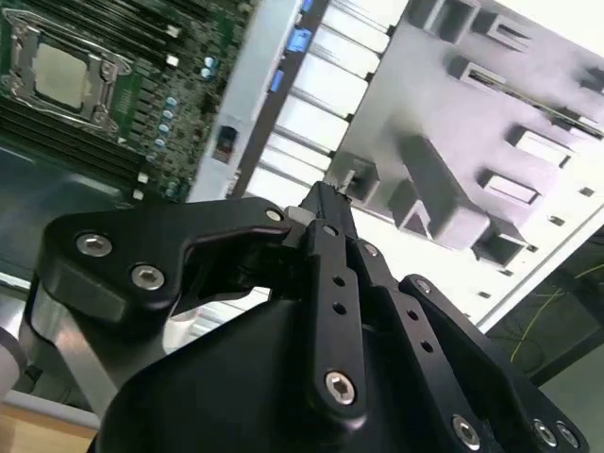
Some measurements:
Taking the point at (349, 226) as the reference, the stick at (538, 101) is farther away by 0.188 metres.
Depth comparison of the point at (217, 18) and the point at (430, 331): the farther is the point at (217, 18).
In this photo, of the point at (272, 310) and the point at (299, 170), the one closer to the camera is the point at (272, 310).
